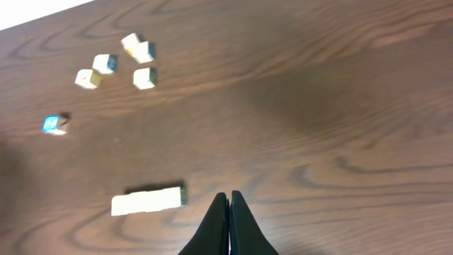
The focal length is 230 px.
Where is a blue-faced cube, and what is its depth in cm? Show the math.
Location: (55, 121)
Edges: (53, 133), (57, 115)
Size in the image = √((57 - 53)² + (133 - 115)²) = 18 px
Actual size ≈ 3.9 cm
Depth = focal length · actual size / size in the image = 230 · 3.9 / 18 = 49.8 cm
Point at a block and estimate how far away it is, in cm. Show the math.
Location: (88, 76)
Edges: (85, 88), (91, 69)
Size in the image = √((91 - 85)² + (88 - 69)²) = 20 px
Actual size ≈ 4.4 cm
Depth = focal length · actual size / size in the image = 230 · 4.4 / 20 = 50.6 cm
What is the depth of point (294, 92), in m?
0.43
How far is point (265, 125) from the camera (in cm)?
41.7
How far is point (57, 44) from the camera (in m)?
0.57
